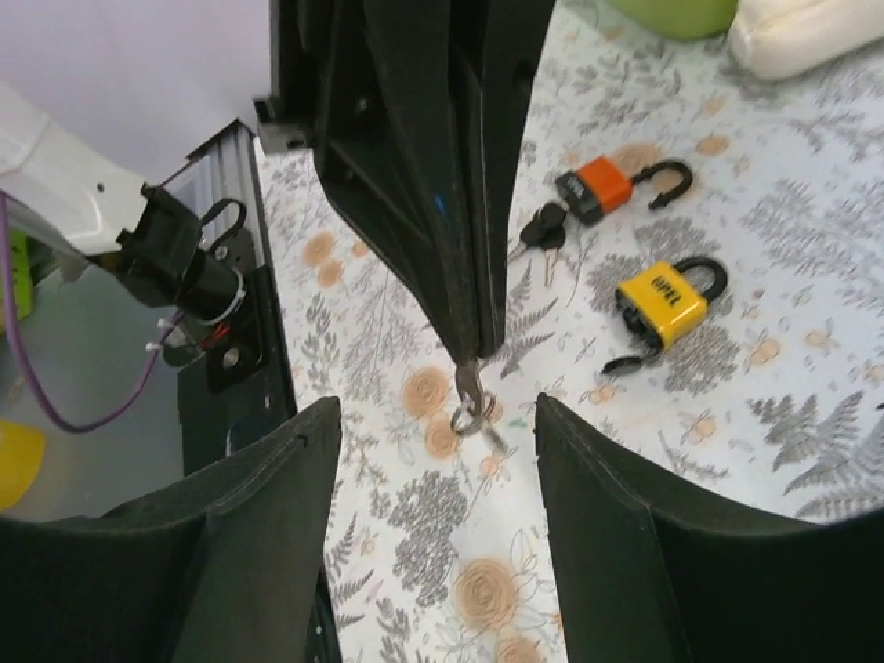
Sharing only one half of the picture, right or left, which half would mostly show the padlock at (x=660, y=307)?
right
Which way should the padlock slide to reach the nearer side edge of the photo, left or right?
right
